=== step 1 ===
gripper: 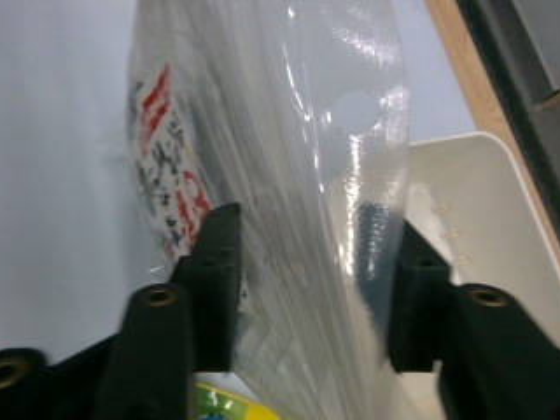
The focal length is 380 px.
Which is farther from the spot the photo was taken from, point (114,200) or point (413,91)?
point (413,91)
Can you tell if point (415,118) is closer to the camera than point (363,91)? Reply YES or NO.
NO
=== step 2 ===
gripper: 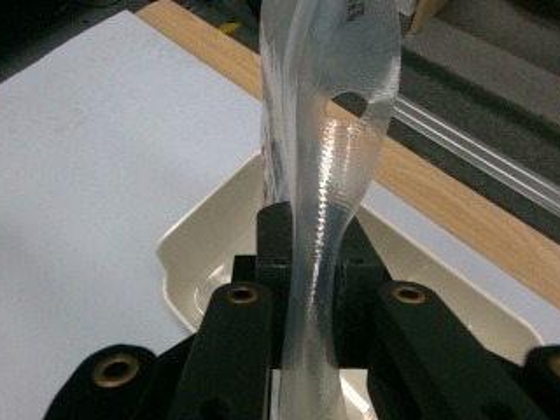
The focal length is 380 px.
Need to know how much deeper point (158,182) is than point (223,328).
0.325m
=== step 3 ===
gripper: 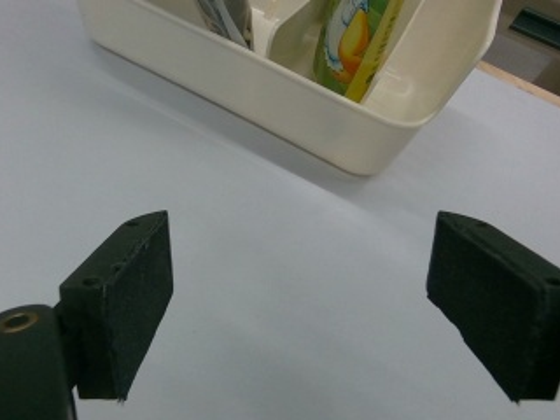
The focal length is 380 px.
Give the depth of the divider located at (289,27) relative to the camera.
0.198m
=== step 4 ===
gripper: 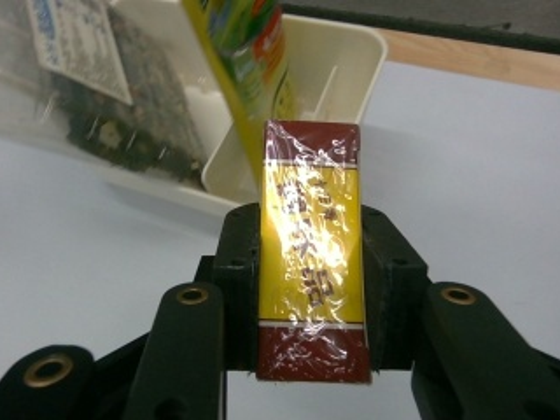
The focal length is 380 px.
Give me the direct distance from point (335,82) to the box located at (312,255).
0.248m
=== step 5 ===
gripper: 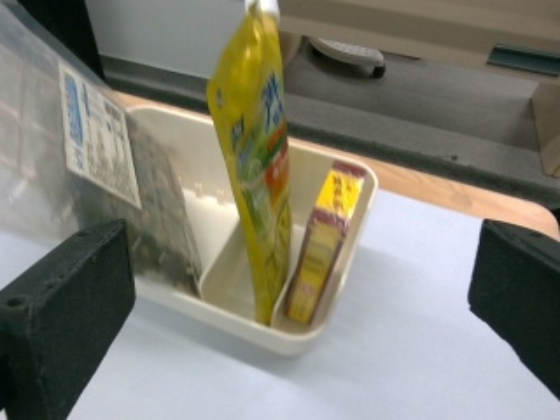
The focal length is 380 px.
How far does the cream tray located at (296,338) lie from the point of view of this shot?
0.246m
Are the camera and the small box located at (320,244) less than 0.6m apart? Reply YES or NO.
YES
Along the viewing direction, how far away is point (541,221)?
0.426m
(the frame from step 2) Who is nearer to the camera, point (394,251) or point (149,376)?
point (149,376)
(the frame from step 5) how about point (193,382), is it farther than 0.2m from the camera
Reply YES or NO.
YES
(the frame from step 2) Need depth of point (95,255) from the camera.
0.351m
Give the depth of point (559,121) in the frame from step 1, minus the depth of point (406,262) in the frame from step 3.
1.171m
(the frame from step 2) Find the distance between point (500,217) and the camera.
0.388m
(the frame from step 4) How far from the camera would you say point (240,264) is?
0.079m
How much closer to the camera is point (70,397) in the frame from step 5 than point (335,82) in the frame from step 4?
0.244m
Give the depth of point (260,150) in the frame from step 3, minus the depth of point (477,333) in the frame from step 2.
-0.040m
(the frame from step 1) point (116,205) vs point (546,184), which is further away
point (546,184)
